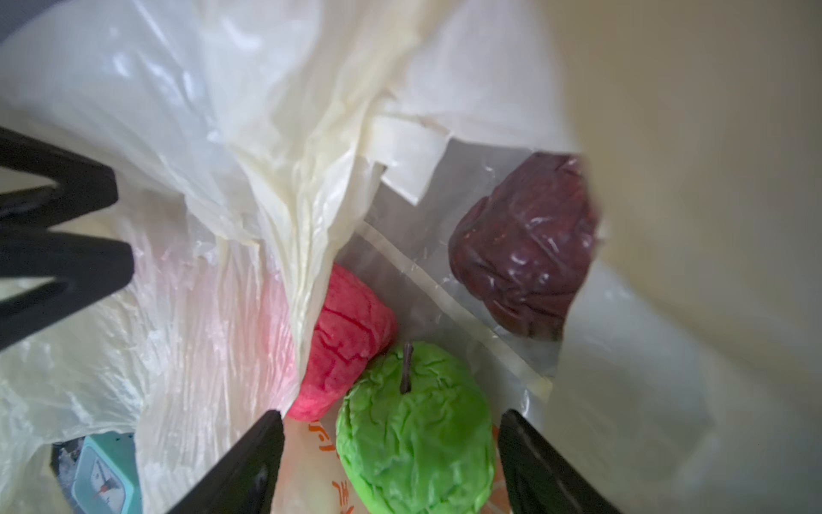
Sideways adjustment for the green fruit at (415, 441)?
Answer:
Right: 0.5 cm.
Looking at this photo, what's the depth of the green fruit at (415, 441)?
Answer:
9.5 cm.
